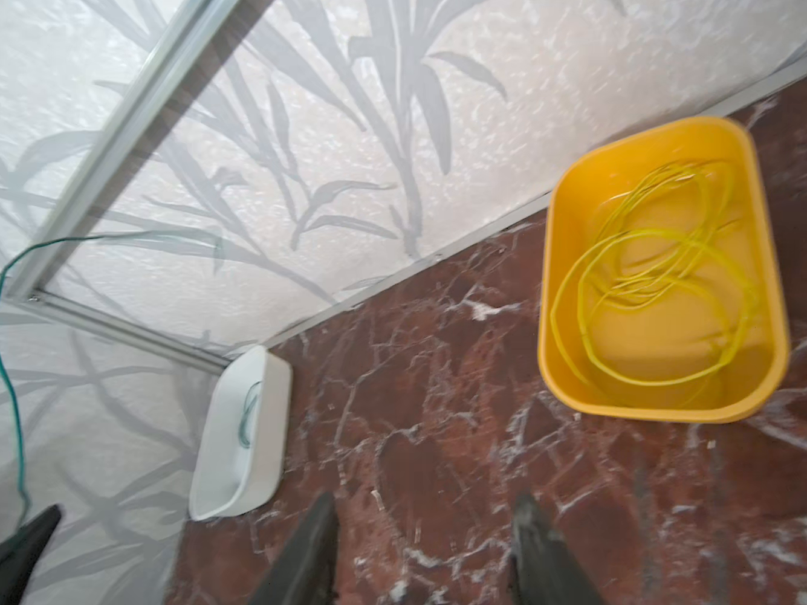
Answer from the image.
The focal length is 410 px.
1. Could you tell me how far to the left or right the yellow bin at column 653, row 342 is from the fingers? [meters] Count right as positive.
0.21
2. The yellow bin: still ahead of the fingertips after they advance 0.1 m in the direction they face? True or false?
True
